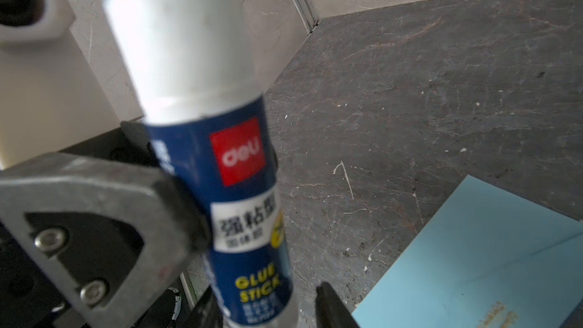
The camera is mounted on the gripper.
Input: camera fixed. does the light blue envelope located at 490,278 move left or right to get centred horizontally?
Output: Left
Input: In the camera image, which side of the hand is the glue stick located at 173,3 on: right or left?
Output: Left
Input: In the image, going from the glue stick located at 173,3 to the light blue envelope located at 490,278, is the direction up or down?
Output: Down
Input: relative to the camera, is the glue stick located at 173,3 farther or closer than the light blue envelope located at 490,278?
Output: Closer
